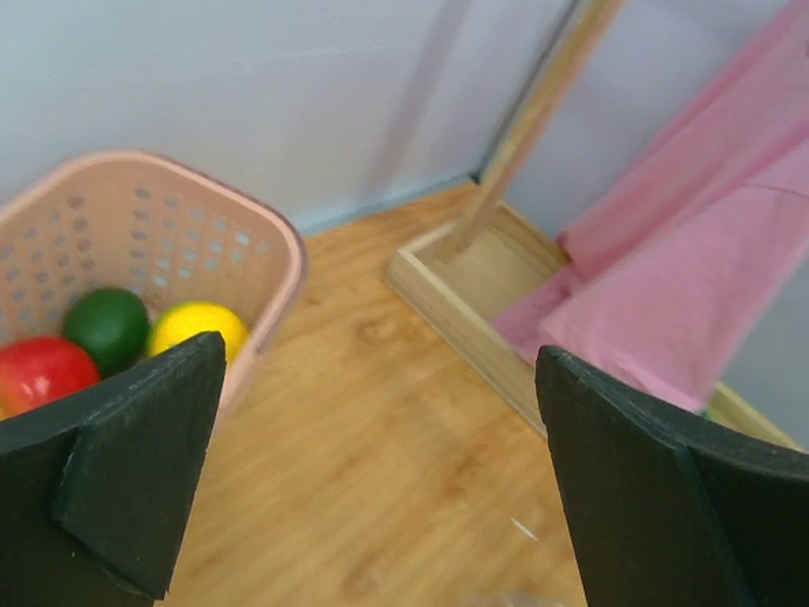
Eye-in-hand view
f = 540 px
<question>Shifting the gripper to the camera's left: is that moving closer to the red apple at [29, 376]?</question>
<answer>Yes</answer>
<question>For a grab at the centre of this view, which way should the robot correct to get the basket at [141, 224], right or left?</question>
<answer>Left</answer>
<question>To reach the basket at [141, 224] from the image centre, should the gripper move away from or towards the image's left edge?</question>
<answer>Towards</answer>
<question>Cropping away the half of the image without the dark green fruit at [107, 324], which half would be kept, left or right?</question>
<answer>Left</answer>
